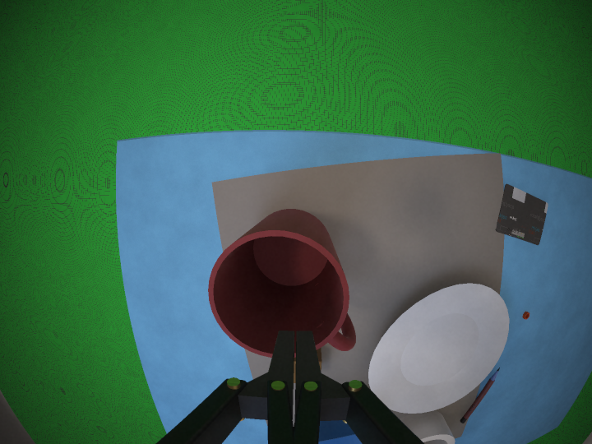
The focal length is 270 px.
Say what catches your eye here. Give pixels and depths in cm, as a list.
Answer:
- card [521, 215]: 22.6 cm
- mug [282, 285]: 24.3 cm
- plate [440, 349]: 24.9 cm
- pen [479, 397]: 25.7 cm
- nut [525, 315]: 23.9 cm

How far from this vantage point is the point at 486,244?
0.768 ft

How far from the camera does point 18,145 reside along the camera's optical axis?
947 millimetres

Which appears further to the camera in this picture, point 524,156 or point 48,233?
point 48,233

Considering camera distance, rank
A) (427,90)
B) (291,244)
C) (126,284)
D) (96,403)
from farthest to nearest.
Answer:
(96,403) → (427,90) → (126,284) → (291,244)

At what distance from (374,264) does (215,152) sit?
183mm

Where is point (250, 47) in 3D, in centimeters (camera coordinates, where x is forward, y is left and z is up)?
(84.4, 17.3, 66.1)

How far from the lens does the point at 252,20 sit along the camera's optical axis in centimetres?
82.5

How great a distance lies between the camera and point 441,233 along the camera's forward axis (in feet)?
0.772

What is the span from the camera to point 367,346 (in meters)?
0.256

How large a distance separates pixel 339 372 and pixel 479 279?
188mm

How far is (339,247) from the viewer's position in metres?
0.242

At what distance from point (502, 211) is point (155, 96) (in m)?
1.141

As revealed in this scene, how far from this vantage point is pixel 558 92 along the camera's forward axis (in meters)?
0.767

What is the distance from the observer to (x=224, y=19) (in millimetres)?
827

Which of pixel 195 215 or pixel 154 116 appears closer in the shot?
pixel 195 215

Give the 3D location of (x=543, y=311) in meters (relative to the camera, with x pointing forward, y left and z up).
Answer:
(0.242, -0.350, -0.126)

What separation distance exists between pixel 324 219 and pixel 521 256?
0.247 meters
